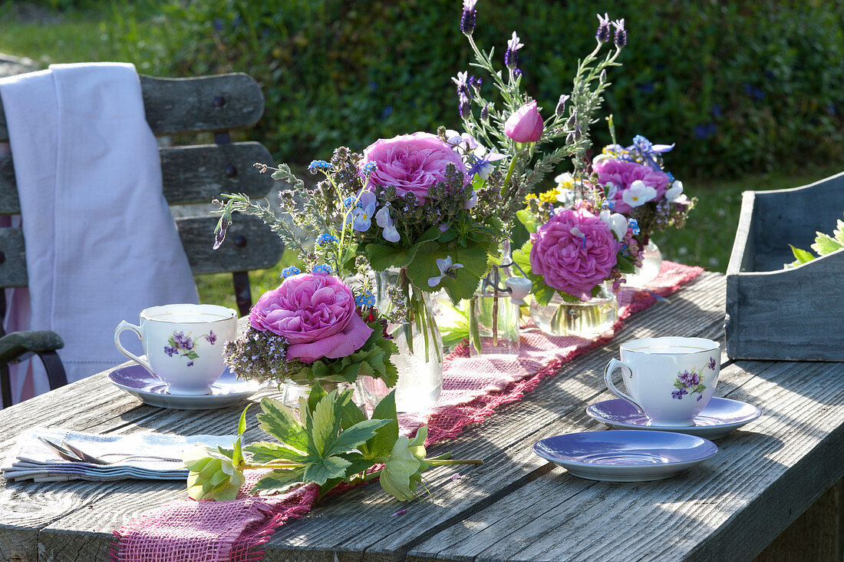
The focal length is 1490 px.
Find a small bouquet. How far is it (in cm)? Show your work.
Location: (313, 334)
Endpoints: (227, 342), (386, 334)
Apparent size = √((386 − 227)² + (342 − 334)²) = 159 px
Real size ≈ 12.6 cm
Depth = focal length × real size / apparent size = 1490 × 12.6 / 159 = 118.1 cm
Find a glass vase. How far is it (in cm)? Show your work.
Location: (410, 349)
Endpoints: (400, 269), (412, 410)
Apparent size = √((412 − 400)² + (410 − 269)²) = 142 px
Real size ≈ 12.3 cm
Depth = focal length × real size / apparent size = 1490 × 12.3 / 142 = 129.1 cm
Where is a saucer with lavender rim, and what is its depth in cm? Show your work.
Location: (703, 421)
Endpoints: (585, 411), (761, 414)
Apparent size = √((761 − 585)² + (414 − 411)²) = 176 px
Real size ≈ 14.9 cm
Depth = focal length × real size / apparent size = 1490 × 14.9 / 176 = 126.1 cm
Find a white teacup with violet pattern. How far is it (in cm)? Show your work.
Location: (183, 344)
Endpoints: (114, 343), (233, 338)
Apparent size = √((233 − 114)² + (343 − 338)²) = 119 px
Real size ≈ 10.8 cm
Depth = focal length × real size / apparent size = 1490 × 10.8 / 119 = 135.2 cm
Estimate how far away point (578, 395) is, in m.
1.364
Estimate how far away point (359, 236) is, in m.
1.234
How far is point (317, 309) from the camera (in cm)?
117.8
